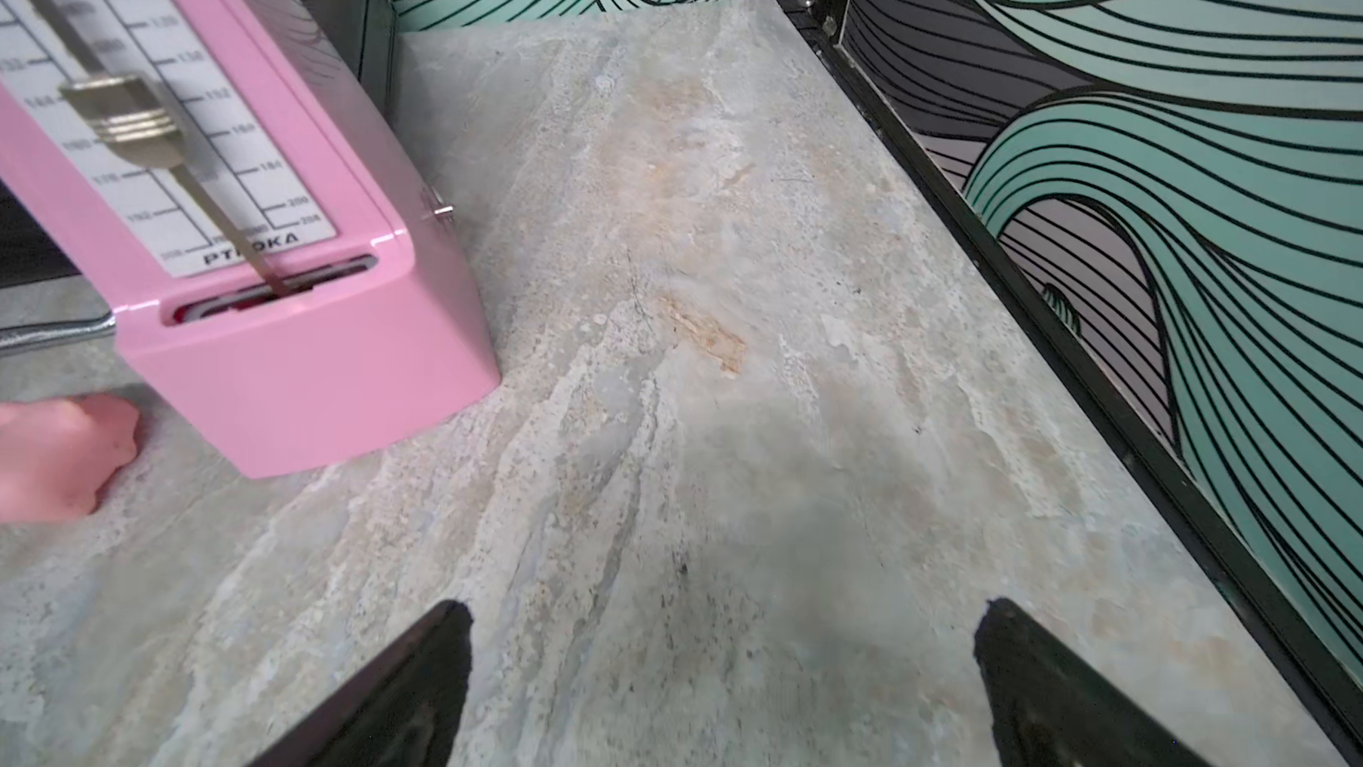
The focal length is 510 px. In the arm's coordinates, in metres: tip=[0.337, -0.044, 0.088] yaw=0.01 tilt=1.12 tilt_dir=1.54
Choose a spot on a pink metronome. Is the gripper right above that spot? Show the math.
Pink metronome: at (183, 133)
Where the gripper would land: (694, 685)
Gap right in the picture ≈ -0.142 m
Gap up in the picture ≈ 0.102 m
Picture right, in the arm's axes = (cos(yaw), sin(yaw)) = (cos(0.01), sin(0.01)) = (1.000, 0.010)
Picture up, in the arm's axes = (-sin(yaw), cos(yaw)) = (-0.010, 1.000)
Move = gap right · picture right + gap up · picture up = -0.142 · (1.000, 0.010) + 0.102 · (-0.010, 1.000) = (-0.143, 0.101) m
Goal = tip + move = (0.337, -0.044) + (-0.143, 0.101) = (0.194, 0.057) m
Distance to move = √((-0.143)² + 0.101²) = 0.175 m
Lined up (within 0.02 m)? 0.175 ≥ 0.02, so no
